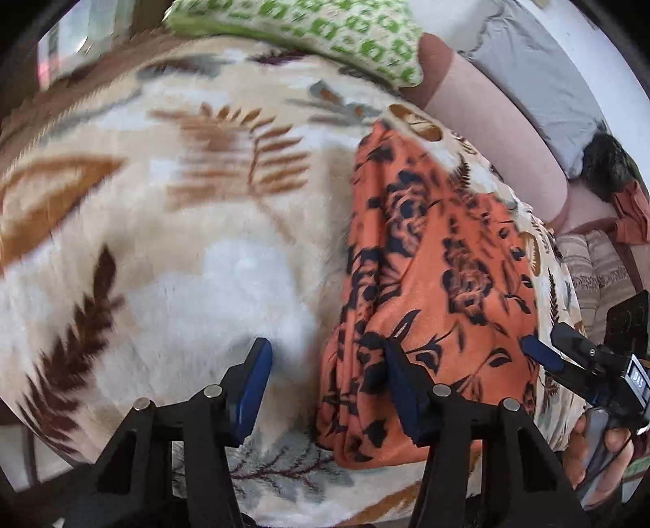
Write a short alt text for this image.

Gripper jaws with blue tips reach toward a folded floral cloth on a leaf-print blanket.

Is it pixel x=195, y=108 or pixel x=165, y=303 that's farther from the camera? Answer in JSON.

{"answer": "pixel x=195, y=108"}

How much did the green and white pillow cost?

I can't tell its price from the photo.

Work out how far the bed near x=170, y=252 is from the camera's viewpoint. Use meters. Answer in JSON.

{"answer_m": 0.118}

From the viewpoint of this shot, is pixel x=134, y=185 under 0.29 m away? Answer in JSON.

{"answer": true}

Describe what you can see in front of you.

A piece of orange fabric with a dark floral print lies folded on a cream surface covered with a leaf-patterned blanket. My black grippers with blue tips reach in from the bottom, and another gripper device held by a hand is at the right. Cushions, including a green and white one, are in the background.

